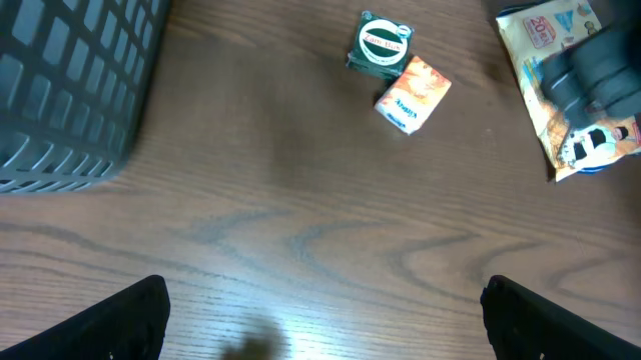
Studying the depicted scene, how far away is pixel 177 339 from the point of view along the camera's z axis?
0.327 m

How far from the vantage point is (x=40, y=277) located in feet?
1.054

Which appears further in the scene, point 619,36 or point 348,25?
point 348,25

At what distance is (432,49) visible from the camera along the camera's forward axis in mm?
400

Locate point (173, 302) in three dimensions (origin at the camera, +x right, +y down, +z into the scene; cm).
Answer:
(-15.3, 12.5, 33.1)

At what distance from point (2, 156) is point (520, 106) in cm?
48.5

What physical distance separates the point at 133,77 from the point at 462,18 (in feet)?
1.266

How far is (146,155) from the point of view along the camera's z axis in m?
0.347

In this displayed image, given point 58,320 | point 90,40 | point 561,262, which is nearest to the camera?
point 90,40

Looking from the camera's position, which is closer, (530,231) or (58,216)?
(58,216)

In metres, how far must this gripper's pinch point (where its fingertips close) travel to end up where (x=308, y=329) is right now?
0.276

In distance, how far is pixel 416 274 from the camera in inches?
14.22

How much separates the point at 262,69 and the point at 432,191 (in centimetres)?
24.0

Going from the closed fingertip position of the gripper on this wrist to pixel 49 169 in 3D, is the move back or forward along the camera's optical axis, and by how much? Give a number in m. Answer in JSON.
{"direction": "forward", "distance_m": 0.125}

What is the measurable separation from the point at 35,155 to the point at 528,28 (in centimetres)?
51.2

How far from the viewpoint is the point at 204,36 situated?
371 millimetres

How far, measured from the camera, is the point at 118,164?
0.321 m

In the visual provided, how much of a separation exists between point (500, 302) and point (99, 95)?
0.290m

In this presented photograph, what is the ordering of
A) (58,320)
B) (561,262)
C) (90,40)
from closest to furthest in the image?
(90,40), (58,320), (561,262)

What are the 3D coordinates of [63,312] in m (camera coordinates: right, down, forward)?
(-0.258, 0.131, 0.319)

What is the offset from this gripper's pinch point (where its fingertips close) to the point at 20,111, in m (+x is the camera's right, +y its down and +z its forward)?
(-0.164, -0.071, 0.080)

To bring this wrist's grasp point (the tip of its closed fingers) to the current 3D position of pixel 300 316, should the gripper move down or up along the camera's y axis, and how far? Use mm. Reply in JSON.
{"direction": "down", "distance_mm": 110}

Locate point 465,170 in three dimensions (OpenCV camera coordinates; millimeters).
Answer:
(168, -12, 383)

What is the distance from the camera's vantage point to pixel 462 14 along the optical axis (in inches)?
16.18

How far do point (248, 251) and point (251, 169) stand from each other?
0.088 meters

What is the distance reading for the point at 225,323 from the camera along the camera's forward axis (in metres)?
0.334

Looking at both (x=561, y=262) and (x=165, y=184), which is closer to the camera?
(x=165, y=184)
